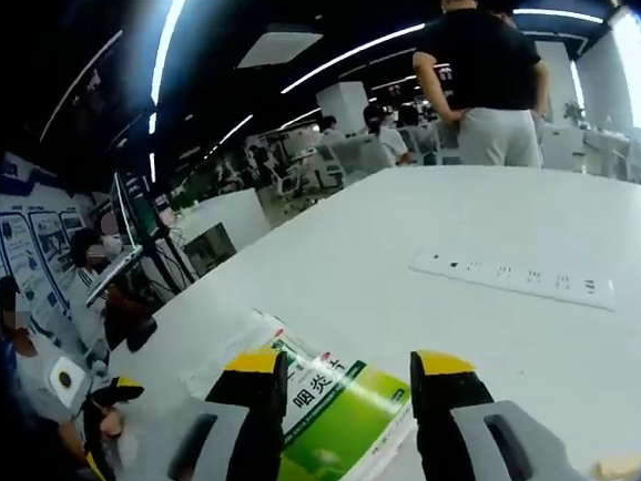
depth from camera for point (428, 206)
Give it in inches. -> The camera is 18.8 inches from point (428, 206).
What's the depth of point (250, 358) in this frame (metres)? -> About 0.094 metres from the camera.
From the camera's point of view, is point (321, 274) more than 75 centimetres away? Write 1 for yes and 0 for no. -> 0
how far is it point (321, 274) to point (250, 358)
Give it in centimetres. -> Roughly 29.0 centimetres.
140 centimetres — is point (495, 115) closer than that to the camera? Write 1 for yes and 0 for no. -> 1
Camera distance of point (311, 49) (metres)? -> I'd say 2.890 metres.
